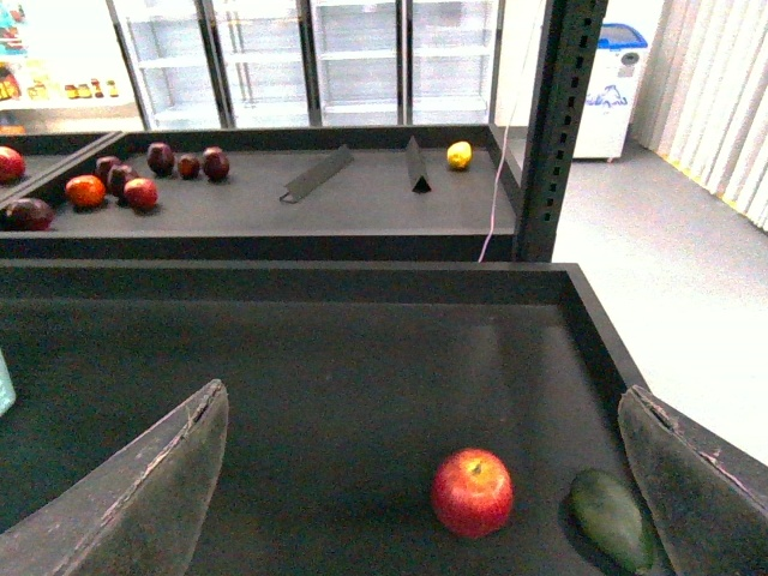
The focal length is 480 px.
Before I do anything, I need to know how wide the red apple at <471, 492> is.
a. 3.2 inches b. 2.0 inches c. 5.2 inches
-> a
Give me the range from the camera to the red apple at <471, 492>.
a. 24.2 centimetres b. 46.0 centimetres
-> b
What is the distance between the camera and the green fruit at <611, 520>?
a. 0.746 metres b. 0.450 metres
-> b
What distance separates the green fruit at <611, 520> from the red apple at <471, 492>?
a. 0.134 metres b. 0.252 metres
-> a
